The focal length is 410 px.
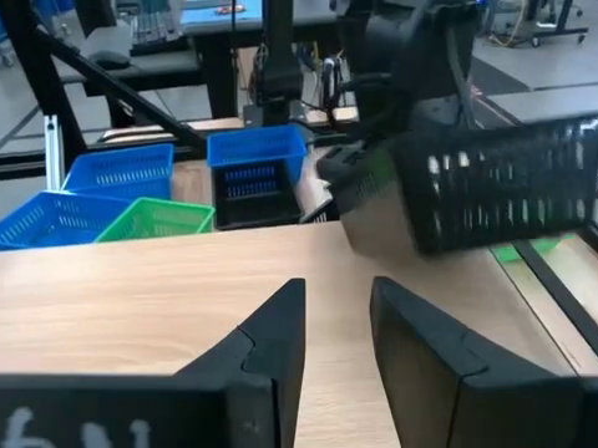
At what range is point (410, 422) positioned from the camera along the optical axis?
0.078 meters

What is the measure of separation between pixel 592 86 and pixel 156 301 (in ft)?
13.725

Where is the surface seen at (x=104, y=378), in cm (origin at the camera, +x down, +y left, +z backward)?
(1.4, 1.8, -3.7)

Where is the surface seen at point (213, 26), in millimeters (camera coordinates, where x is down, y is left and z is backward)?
(-643, 278, -1329)

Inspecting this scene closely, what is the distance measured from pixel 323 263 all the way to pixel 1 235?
1.493 ft

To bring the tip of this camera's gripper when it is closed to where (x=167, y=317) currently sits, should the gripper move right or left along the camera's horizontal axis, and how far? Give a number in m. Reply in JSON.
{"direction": "left", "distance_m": 0.108}

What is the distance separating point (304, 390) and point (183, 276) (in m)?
0.146

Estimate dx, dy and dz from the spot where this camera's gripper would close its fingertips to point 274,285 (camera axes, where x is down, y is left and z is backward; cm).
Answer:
(2.9, 2.9, -21.3)

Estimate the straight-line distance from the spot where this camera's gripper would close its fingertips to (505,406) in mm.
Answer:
63

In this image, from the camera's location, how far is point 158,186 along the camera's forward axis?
2.183 ft

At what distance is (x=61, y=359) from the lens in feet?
0.889

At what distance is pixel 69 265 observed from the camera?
1.145 feet

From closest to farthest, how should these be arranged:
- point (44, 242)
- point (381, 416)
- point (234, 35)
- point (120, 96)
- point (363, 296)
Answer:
point (381, 416) < point (363, 296) < point (44, 242) < point (120, 96) < point (234, 35)

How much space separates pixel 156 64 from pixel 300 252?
4.646 ft

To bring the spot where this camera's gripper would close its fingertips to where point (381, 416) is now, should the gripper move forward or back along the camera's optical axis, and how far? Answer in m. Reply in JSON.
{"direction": "forward", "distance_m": 0.117}

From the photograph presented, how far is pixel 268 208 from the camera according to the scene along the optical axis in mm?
634

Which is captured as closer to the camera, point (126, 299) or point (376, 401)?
point (376, 401)

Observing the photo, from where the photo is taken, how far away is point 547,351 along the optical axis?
24.0cm

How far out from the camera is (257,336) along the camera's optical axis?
72mm

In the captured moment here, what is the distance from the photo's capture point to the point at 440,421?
6.5 centimetres

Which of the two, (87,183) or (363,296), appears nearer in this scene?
(363,296)

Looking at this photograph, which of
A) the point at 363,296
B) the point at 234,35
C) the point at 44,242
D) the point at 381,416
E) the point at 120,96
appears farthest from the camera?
the point at 234,35

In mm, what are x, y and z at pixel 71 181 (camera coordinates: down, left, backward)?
(-73, 385, -690)

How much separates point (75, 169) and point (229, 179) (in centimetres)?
28.2

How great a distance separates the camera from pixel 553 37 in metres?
4.555

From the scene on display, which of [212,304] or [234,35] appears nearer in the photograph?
[212,304]
